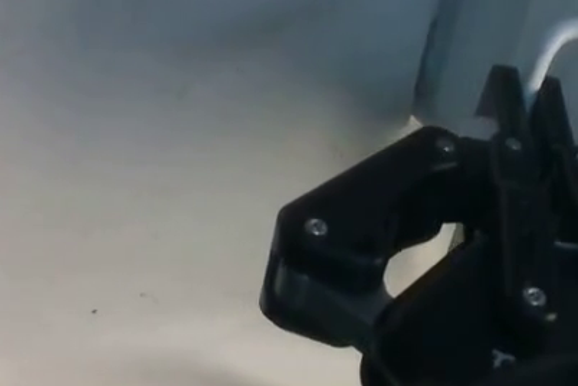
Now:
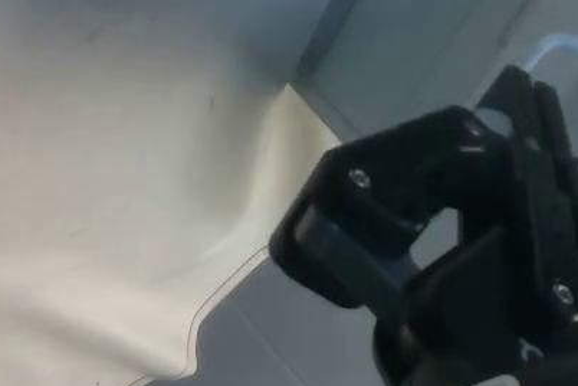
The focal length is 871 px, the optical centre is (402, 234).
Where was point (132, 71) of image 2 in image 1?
[232, 123]
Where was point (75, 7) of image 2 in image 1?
[148, 66]
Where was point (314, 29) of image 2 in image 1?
[424, 56]
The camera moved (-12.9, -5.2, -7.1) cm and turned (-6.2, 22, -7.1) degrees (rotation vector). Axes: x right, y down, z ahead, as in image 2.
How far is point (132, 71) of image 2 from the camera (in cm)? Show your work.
Match in image 1: (232, 123)
Lens distortion: small
Corrected for the turn = (232, 123) rotated by (6.2, -22, 7.1) degrees = (-147, -51)
Shift in x = -147 - 132 = -279 px
Pixels from centre = -147 - 402 = -549 px
Depth = (focal length * move right - pixels from centre * move ahead) / shift = (871 * (-12.9) - (-549) * (-7.1)) / (-279) = (-11235.9 - 3897.9) / (-279) = -15133.8 / (-279) = 54.2 cm
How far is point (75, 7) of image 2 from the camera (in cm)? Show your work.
Match in image 1: (148, 66)
Lens distortion: small
Corrected for the turn = (148, 66) rotated by (6.2, -22, 7.1) degrees = (-263, -147)
Shift in x = -263 - 75 = -338 px
Pixels from centre = -263 - 402 = -665 px
Depth = (focal length * move right - pixels from centre * move ahead) / shift = (871 * (-12.9) - (-665) * (-7.1)) / (-338) = (-11235.9 - 4721.5) / (-338) = -15957.4 / (-338) = 47.2 cm
